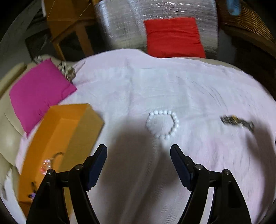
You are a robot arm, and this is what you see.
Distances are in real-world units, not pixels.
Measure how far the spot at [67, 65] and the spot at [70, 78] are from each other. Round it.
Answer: About 0.27 meters
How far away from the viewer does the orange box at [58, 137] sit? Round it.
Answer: About 0.24 meters
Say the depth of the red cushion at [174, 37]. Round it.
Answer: About 0.52 meters
